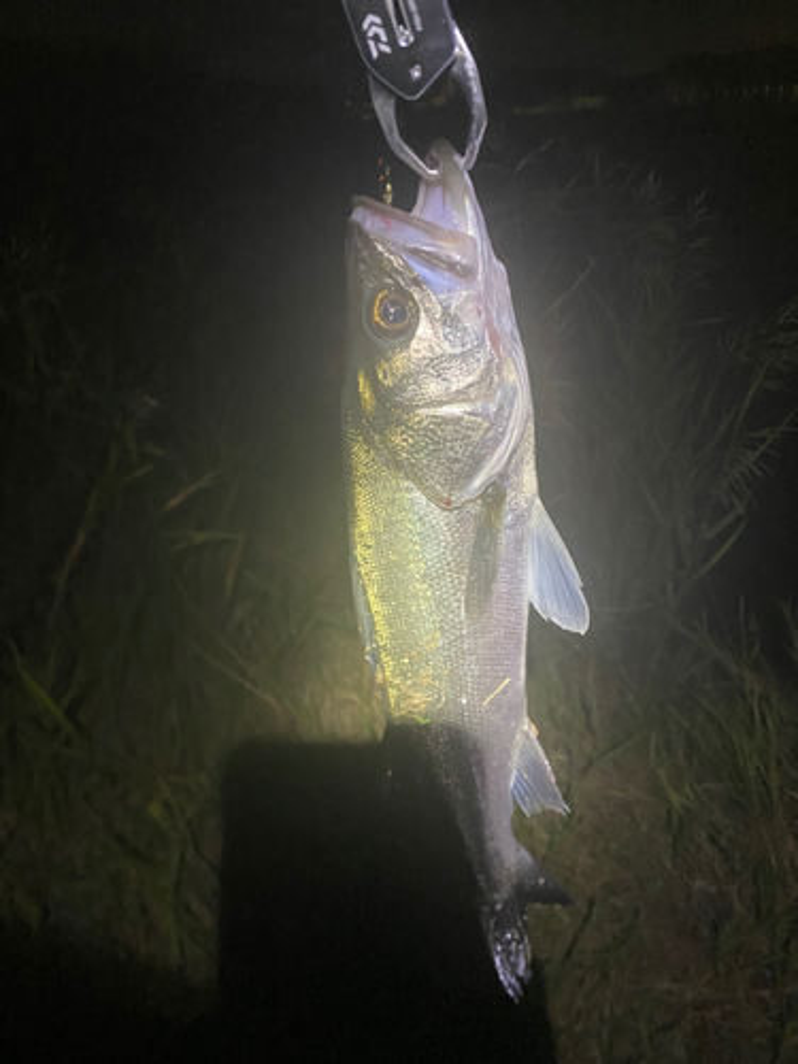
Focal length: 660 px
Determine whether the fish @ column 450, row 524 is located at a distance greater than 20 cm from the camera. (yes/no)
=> yes
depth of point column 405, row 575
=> Its depth is about 30.5 cm.
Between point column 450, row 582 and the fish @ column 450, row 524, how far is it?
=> Approximately 2.7 cm.
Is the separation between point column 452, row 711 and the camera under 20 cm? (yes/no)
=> no
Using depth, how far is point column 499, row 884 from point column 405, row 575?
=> Roughly 15.5 cm in a straight line.
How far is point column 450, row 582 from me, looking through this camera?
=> It's 30.7 cm away.
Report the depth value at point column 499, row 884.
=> Roughly 31.4 cm.
